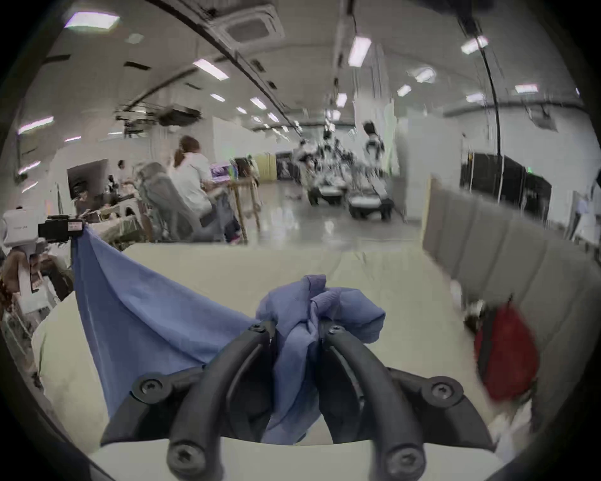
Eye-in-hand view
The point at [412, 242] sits 2095 mm from the camera.
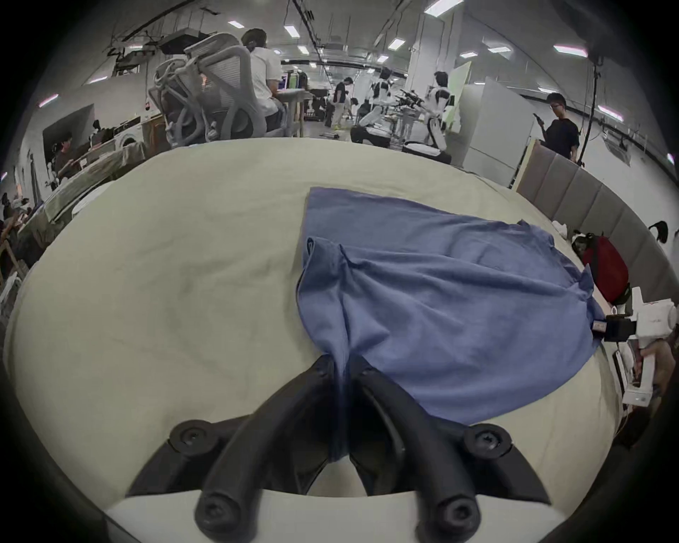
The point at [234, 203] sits 262 mm from the camera.
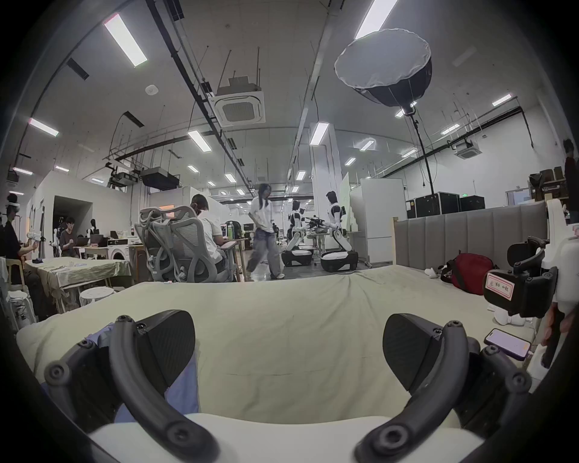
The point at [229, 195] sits 8059 mm from the camera.
